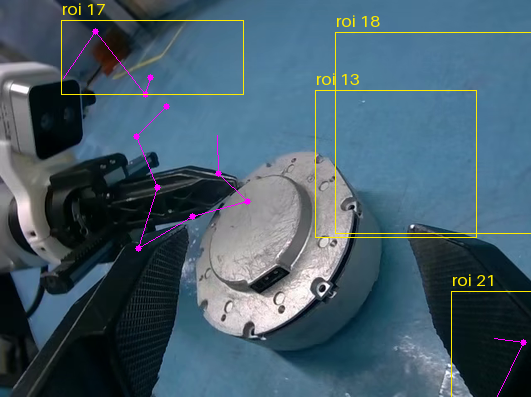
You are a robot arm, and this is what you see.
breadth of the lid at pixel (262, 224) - 9 centimetres.
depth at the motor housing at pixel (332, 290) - 13 centimetres.
